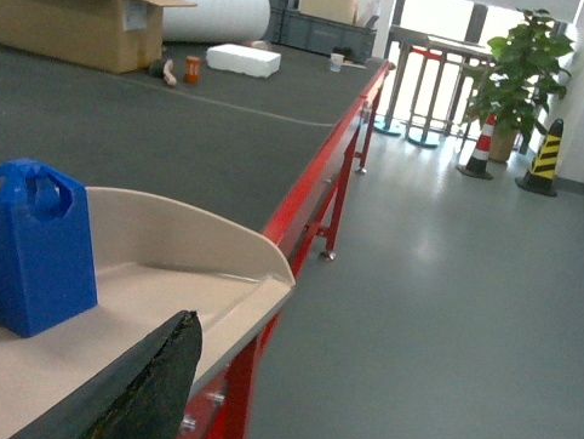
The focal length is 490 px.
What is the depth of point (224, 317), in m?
0.298
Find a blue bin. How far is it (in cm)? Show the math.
Location: (26, 210)
Edge pixels: (16, 160), (48, 328)
Span in the image = sqrt((48 - 16)^2 + (328 - 160)^2) = 171 px
Real span: about 9.8 cm
Distance = focal length * real span / span in the image = 490 * 9.8 / 171 = 28.1 cm
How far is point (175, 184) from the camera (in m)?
0.898
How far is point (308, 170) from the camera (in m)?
1.105
